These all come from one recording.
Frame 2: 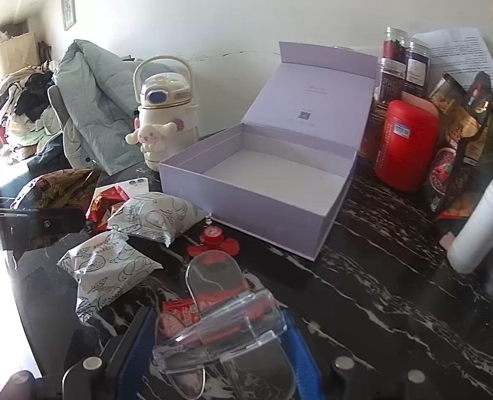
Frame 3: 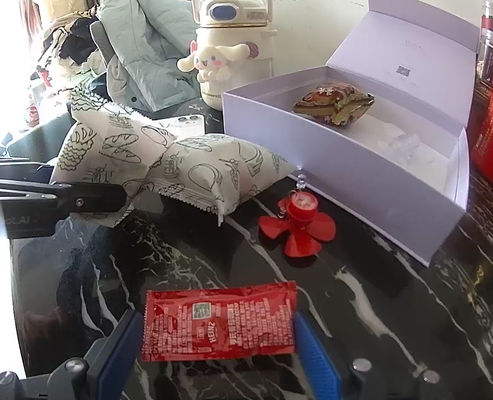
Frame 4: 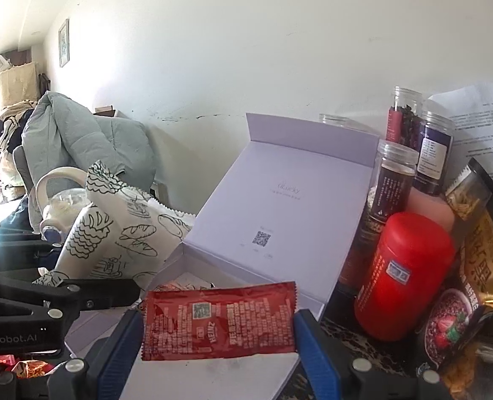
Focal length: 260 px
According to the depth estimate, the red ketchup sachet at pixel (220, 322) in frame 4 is 0.11 m from the camera.
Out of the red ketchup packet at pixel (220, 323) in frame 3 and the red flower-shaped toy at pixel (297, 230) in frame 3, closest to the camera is the red ketchup packet.
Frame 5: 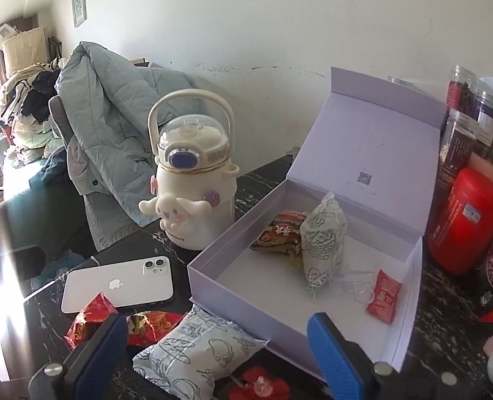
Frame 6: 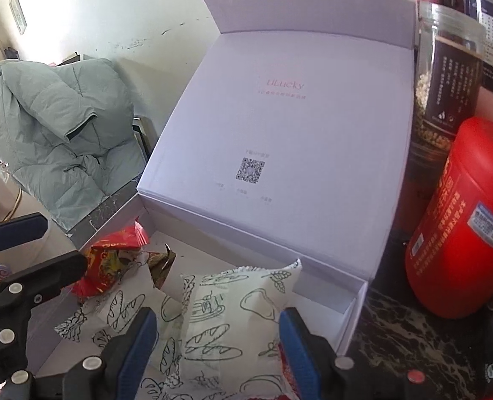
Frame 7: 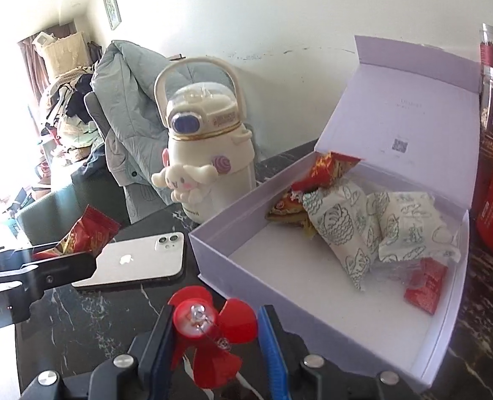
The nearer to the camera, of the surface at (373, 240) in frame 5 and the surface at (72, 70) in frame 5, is the surface at (373, 240) in frame 5.
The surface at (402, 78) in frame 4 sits 0.37 m from the camera.
